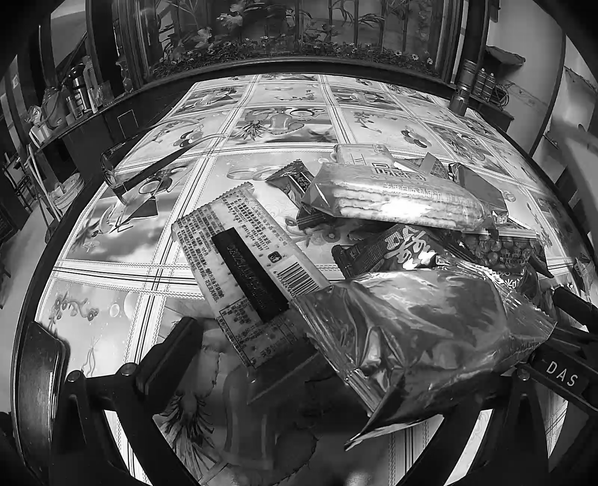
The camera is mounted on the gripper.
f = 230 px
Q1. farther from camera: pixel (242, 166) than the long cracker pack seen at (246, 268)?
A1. yes

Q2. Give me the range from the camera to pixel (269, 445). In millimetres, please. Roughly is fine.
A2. Somewhere near 78 millimeters.

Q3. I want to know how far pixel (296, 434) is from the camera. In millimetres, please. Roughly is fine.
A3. It's 82 millimeters away.

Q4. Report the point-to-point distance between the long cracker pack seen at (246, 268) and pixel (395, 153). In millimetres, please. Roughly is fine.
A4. ~204 millimeters

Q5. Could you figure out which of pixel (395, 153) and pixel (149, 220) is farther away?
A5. Pixel (395, 153) is deeper.

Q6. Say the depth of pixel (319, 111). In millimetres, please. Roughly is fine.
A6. I'd say 284 millimeters.

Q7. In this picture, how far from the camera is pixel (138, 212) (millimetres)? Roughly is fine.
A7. The depth is 167 millimeters.

